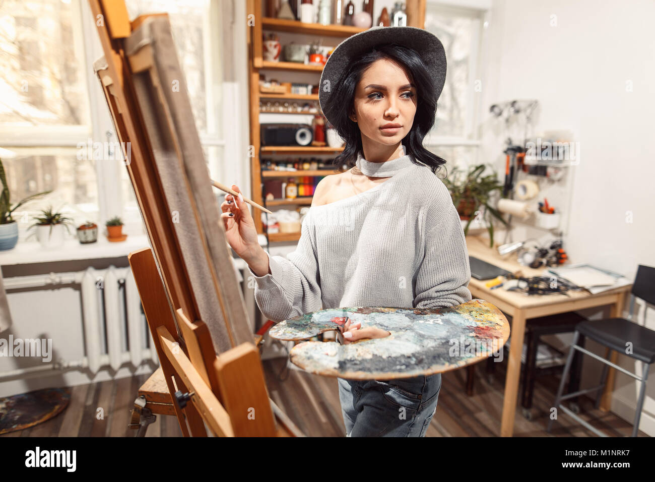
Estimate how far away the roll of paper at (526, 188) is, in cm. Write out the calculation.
Edges: (514, 190), (539, 190)
Physical size: about 16.9 cm
Size in pixels = 539 - 514 = 25 px
Focal length: about 410 px
Depth = focal length * physical size / size in pixels = 410 * 16.9 / 25 = 277.2 cm
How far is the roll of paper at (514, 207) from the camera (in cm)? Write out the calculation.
Edges: (497, 202), (532, 213)
Physical size: about 24.9 cm
Size in pixels = sqrt((532 - 497)^2 + (213 - 202)^2) = 37 px
Depth = focal length * physical size / size in pixels = 410 * 24.9 / 37 = 275.9 cm
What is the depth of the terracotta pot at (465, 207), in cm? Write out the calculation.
Edges: (466, 198), (466, 220)
Physical size: about 16.5 cm
Size in pixels = 220 - 198 = 22 px
Depth = focal length * physical size / size in pixels = 410 * 16.5 / 22 = 307.5 cm
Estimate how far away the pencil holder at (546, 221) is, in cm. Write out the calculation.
Edges: (535, 220), (560, 220)
Physical size: about 16.1 cm
Size in pixels = 560 - 535 = 25 px
Depth = focal length * physical size / size in pixels = 410 * 16.1 / 25 = 264.0 cm
